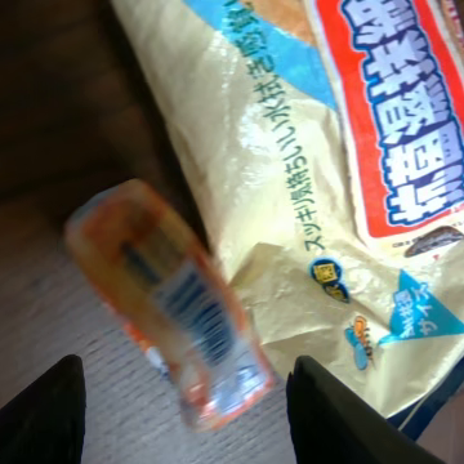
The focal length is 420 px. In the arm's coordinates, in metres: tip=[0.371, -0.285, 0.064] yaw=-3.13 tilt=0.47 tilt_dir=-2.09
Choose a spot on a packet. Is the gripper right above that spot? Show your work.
Packet: pixel (138, 253)
Spot straight below the gripper: (161, 351)
Error right in the picture ≈ -0.007 m
Error up in the picture ≈ 0.027 m
Picture right, in the arm's axes = (cos(yaw), sin(yaw)) = (cos(-3.13), sin(-3.13)) = (-1.000, -0.012)
Picture up, in the arm's axes = (-sin(yaw), cos(yaw)) = (0.012, -1.000)
Move = error right · picture right + error up · picture up = -0.007 · (-1.000, -0.012) + 0.027 · (0.012, -1.000) = (0.007, -0.027) m
Goal = tip + move = (0.371, -0.285) + (0.007, -0.027) = (0.378, -0.312) m
Distance to move = √(0.007² + (-0.027)²) = 0.028 m
Lined up (within 0.02 m)? 0.028 ≥ 0.02, so no
